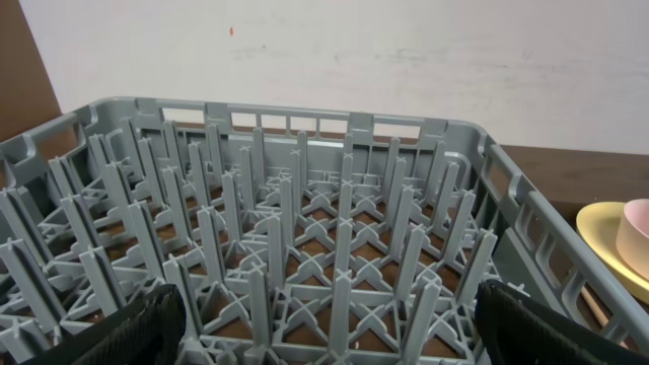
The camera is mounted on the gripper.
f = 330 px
Prompt: Would a move to the left bring the gripper in line with the small cup? Write 1 for yes and 0 for no.
Response: 0

Prompt: Let me know the depth of the small cup. [millimeters] A rough figure will do.
Response: It's about 328 mm away.

